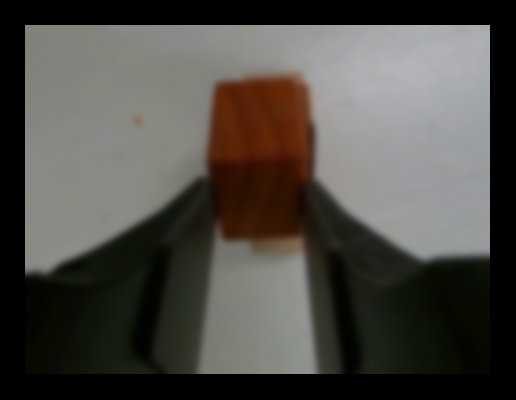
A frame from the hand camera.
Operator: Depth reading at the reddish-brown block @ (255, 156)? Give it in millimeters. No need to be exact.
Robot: 129 mm
